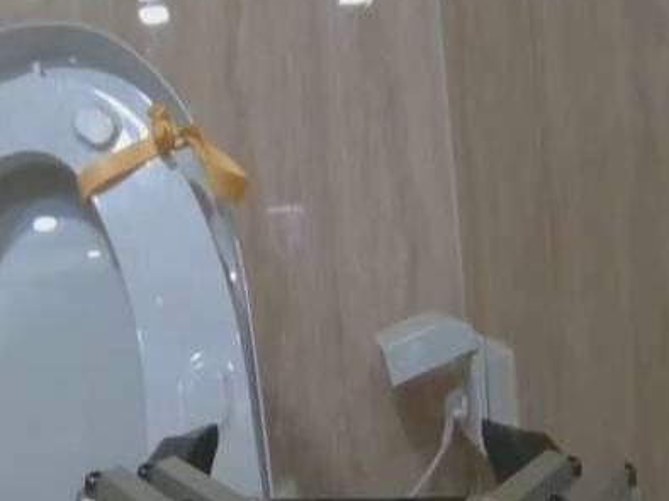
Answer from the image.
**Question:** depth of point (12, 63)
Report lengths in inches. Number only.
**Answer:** 20.5

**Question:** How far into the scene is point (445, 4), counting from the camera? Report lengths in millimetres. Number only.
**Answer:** 815

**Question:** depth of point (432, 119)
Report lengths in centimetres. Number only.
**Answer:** 79.7

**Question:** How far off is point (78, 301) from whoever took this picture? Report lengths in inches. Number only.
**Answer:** 18.8

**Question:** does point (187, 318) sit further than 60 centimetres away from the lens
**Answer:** No

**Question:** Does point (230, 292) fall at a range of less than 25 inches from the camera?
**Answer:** Yes

